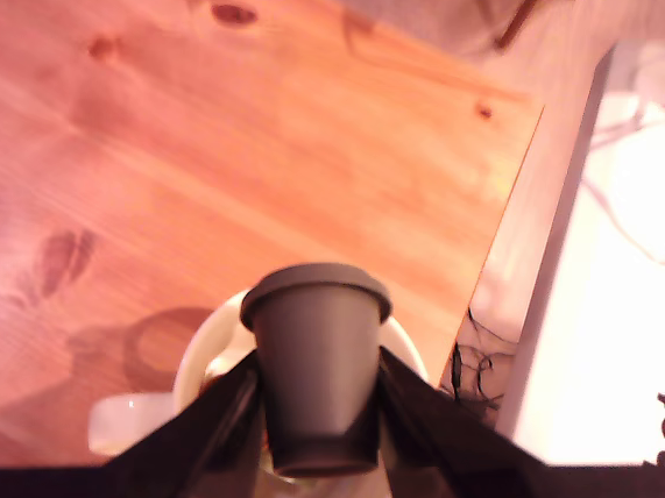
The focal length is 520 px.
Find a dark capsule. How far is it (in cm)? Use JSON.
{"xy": [316, 372], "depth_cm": 10.7}
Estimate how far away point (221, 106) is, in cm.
30.7
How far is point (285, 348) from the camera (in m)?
0.11
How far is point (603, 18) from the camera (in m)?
1.52
